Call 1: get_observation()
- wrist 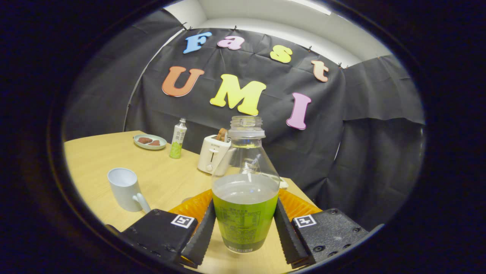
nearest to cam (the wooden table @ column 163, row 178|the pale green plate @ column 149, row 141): the wooden table
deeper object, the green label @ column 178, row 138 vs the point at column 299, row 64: the point at column 299, row 64
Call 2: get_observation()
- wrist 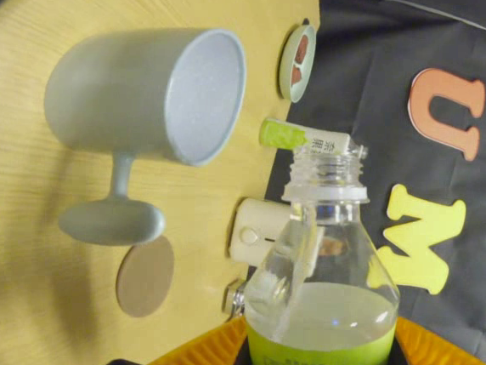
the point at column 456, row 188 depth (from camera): 64.2 centimeters
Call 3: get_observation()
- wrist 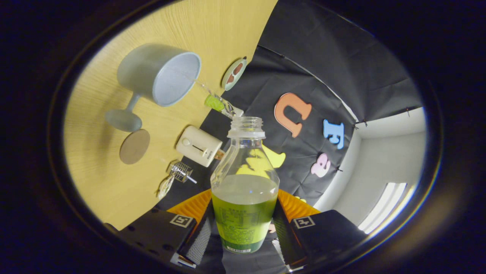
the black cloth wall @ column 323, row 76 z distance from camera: 74.3 centimeters
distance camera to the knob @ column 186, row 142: 43.9 centimeters
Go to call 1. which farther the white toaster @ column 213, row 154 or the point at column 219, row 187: the white toaster @ column 213, row 154
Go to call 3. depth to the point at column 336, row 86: 76.6 centimeters
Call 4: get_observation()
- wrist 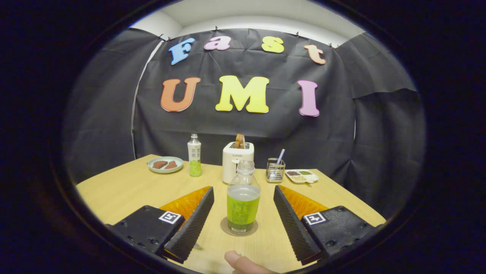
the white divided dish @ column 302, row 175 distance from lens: 54.7 centimeters
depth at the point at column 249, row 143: 61.9 centimeters
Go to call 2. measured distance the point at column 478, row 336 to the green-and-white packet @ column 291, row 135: 108.1 centimeters
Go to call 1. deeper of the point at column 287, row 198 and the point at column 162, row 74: the point at column 162, row 74
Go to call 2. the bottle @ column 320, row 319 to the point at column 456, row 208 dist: 83.4 centimeters
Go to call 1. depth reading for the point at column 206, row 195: 11.2 centimeters
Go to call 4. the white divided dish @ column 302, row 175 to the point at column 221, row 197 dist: 40.8 centimeters
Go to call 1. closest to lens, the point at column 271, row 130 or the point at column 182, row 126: the point at column 182, row 126
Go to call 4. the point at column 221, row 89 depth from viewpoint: 73.4 centimeters
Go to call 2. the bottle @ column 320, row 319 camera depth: 7.9 centimeters
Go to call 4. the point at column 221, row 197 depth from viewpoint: 37.3 centimeters
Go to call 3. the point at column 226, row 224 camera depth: 8.9 centimeters
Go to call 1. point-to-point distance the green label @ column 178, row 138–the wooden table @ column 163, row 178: 24.4 centimeters
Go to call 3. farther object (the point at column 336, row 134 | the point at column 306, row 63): the point at column 336, row 134
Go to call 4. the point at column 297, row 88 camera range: 72.8 centimeters
